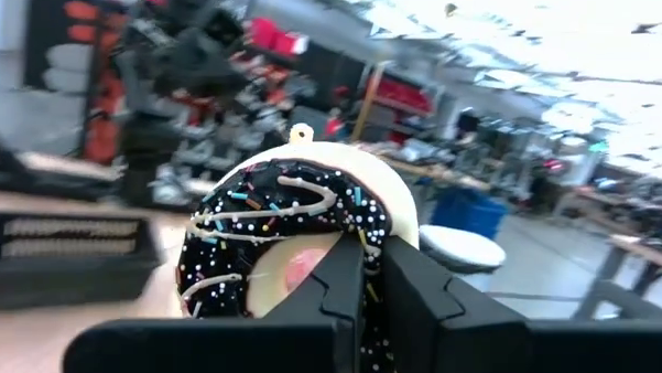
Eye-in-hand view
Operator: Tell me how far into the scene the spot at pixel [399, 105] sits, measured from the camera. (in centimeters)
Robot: It's 499 cm away.
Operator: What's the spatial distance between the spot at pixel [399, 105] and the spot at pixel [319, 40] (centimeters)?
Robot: I get 143 cm.
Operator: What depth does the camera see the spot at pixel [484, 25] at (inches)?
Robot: Estimated at 176 in.
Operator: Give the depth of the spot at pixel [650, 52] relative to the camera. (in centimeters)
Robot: Close to 377 cm.
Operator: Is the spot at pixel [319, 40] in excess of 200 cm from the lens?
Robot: Yes.
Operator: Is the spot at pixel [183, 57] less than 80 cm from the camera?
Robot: Yes.
